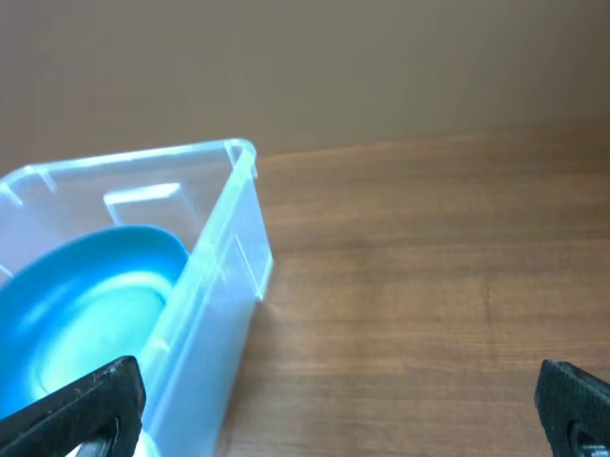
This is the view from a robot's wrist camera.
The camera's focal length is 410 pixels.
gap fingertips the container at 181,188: 0.381 m
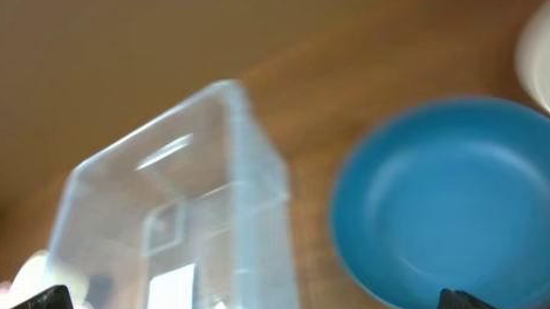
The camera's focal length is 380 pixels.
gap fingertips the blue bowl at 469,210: 0.303 m
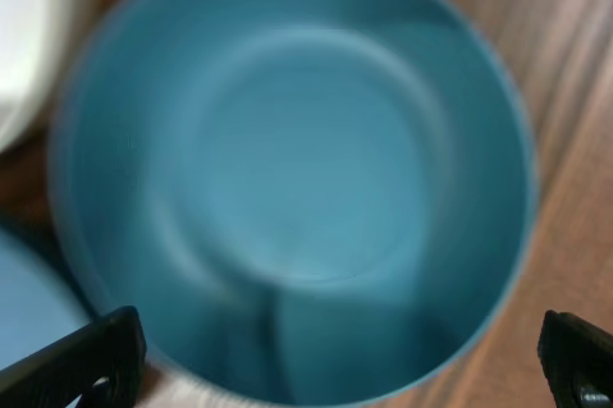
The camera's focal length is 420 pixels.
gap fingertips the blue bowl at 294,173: 0.130 m
